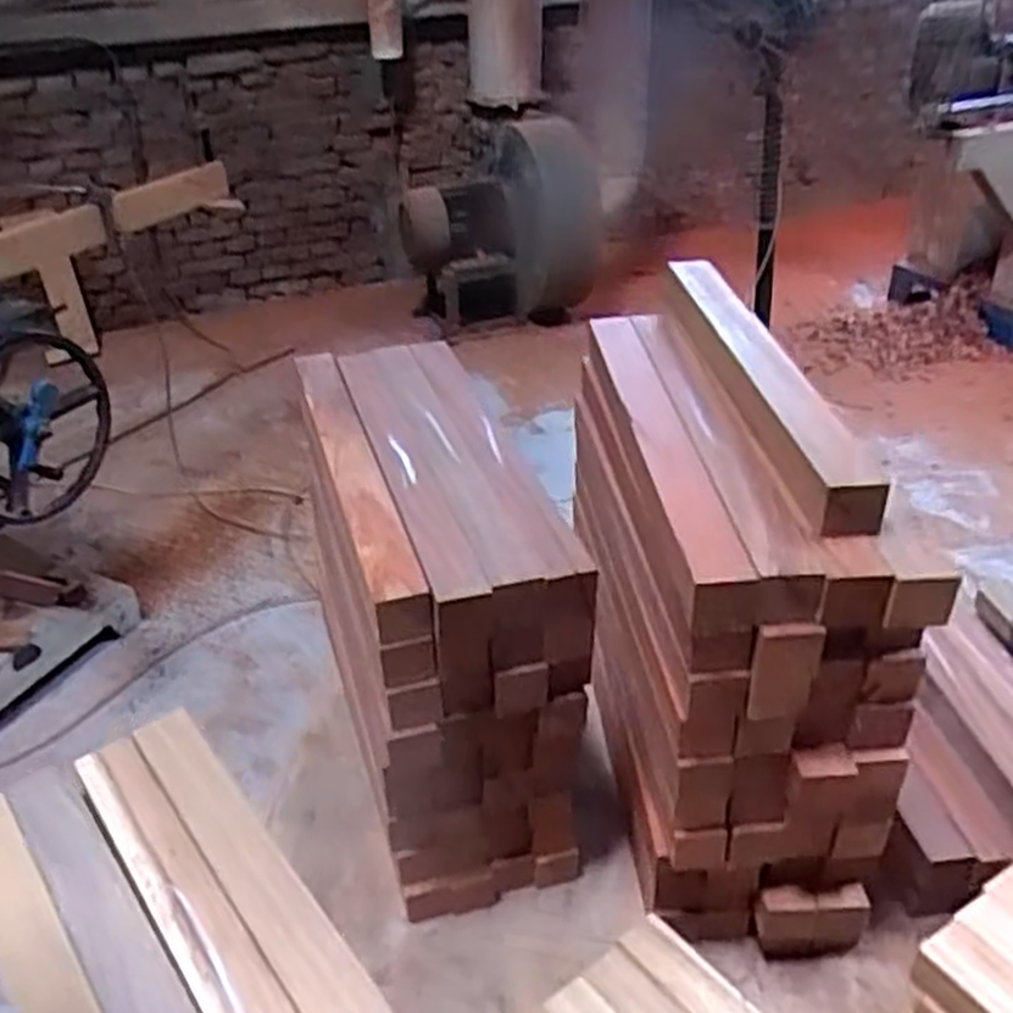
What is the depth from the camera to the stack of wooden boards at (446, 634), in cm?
69.0
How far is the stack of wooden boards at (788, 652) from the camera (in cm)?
64.7
